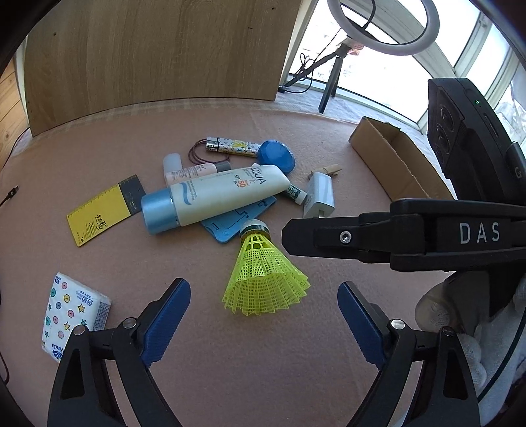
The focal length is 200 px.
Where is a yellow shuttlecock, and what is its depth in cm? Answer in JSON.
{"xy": [263, 276], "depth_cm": 11.8}
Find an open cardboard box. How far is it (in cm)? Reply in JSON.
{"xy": [394, 157], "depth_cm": 26.2}
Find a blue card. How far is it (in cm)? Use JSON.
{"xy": [237, 220], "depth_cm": 19.2}
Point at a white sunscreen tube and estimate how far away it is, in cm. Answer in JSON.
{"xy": [214, 196], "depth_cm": 16.8}
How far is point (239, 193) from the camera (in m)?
0.176
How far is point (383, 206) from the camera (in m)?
0.277
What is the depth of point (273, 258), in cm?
13.4
